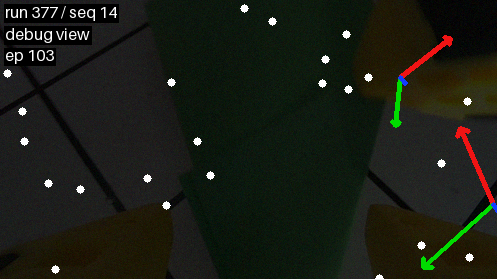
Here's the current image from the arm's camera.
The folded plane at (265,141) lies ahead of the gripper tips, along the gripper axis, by 0.046 meters.
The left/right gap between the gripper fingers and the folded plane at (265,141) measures 0.001 meters left.
